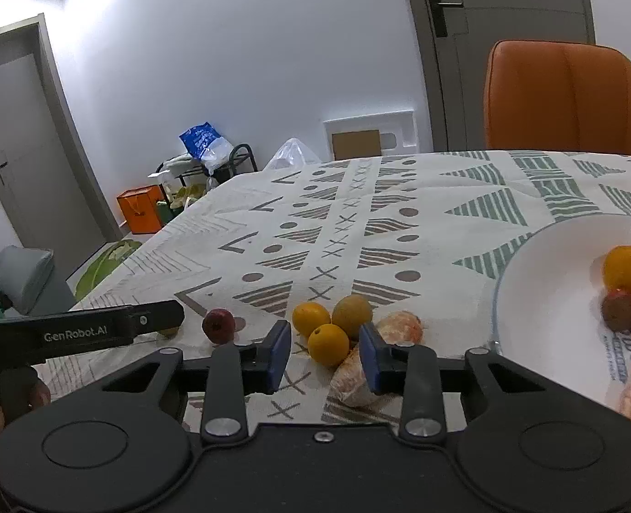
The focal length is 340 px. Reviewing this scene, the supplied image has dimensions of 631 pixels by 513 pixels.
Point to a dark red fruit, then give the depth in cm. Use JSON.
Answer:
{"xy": [219, 325], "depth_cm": 23.1}

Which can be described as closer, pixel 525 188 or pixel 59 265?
pixel 525 188

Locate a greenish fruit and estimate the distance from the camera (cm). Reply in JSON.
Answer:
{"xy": [351, 313], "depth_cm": 20.8}

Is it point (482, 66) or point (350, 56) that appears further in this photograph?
point (350, 56)

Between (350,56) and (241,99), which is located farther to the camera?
(241,99)

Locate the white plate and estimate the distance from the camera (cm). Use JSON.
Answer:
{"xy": [539, 311], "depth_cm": 16.4}

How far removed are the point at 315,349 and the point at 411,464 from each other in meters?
0.149

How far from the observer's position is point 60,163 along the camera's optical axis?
2017mm

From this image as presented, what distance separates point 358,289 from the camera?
24.4cm

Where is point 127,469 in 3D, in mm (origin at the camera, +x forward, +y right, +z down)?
(41, -31, 35)

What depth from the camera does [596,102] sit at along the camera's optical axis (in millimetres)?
479

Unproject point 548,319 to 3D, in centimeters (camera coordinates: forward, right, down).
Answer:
(16.4, 13.6, 3.8)

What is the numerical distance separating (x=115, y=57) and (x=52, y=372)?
7.764ft

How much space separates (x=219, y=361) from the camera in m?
0.084

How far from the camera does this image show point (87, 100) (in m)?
2.009

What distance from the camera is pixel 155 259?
372mm

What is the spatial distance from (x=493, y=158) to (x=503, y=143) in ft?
0.623

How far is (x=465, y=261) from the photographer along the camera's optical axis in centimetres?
24.0

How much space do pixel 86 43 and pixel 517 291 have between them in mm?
2855

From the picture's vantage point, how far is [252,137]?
183.5cm
